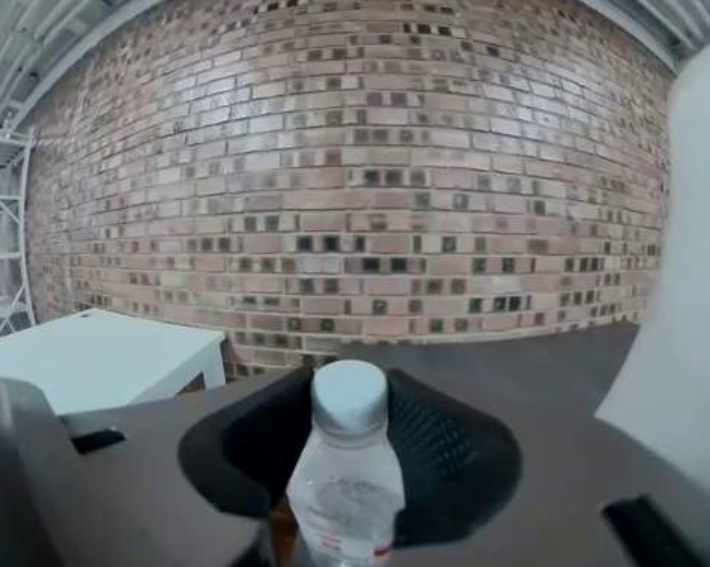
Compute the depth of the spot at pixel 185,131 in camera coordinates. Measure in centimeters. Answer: 54.4 cm.
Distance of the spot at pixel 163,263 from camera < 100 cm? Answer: Yes.
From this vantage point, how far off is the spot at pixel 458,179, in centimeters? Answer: 55.8 cm.
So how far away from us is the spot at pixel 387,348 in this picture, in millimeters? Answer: 637 mm.
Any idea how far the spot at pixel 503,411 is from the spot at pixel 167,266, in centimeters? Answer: 100.6 cm.
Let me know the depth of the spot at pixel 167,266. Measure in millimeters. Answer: 643 mm.
